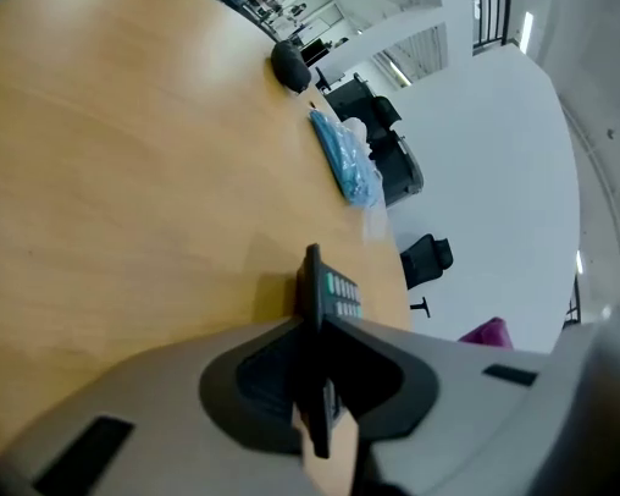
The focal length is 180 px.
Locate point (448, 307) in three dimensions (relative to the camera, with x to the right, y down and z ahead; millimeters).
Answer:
(1484, 682, 1697)

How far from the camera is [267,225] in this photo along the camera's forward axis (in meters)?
0.146

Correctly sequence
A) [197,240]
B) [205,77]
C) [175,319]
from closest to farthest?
[175,319]
[197,240]
[205,77]

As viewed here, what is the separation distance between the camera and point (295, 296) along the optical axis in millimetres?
148

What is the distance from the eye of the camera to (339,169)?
1.003ft

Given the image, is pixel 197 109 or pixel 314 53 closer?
pixel 197 109

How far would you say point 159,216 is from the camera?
3.11 inches

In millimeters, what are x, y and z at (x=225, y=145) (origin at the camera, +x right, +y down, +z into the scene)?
(-70, -81, 128)

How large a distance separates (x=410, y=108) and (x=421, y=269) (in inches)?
80.41

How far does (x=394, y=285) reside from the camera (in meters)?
0.454

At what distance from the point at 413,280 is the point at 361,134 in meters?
1.685

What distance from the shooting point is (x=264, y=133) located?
17.8cm

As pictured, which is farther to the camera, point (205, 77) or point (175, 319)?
point (205, 77)

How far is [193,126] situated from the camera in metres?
0.106

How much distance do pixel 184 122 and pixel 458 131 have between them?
8.529 ft

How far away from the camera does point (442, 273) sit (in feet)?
5.565

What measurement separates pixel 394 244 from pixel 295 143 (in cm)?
58.7

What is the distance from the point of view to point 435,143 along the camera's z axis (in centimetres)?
167.8

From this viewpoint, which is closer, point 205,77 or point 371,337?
point 371,337

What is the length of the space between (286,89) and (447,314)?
92.61 inches

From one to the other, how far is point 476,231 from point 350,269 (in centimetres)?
210.3

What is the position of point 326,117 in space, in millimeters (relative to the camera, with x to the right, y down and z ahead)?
(32, -260, 313)

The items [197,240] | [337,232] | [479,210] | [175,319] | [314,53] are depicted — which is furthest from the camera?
[314,53]
